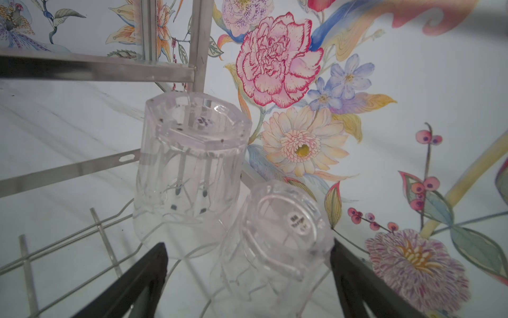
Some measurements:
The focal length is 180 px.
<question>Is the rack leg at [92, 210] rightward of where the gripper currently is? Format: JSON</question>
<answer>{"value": false}</answer>
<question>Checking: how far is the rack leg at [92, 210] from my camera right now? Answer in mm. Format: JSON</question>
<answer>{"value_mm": 190}</answer>
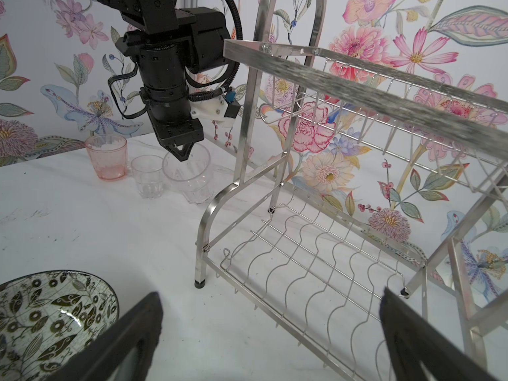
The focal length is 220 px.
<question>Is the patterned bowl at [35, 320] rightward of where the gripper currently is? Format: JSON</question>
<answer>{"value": false}</answer>
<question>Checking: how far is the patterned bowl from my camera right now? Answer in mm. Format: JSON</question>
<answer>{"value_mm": 229}</answer>
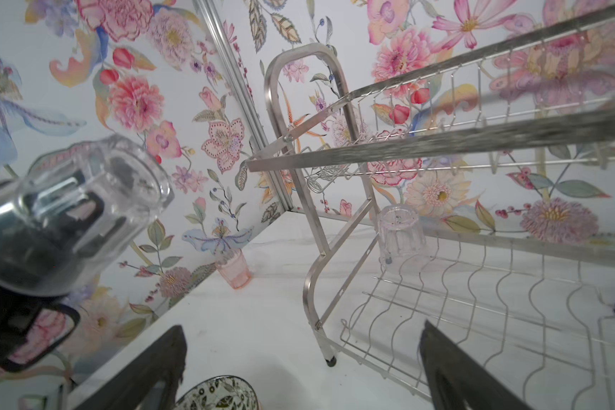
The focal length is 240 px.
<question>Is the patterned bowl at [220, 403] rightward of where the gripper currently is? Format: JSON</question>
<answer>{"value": false}</answer>
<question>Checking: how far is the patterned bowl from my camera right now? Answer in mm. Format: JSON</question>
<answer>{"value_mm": 322}</answer>
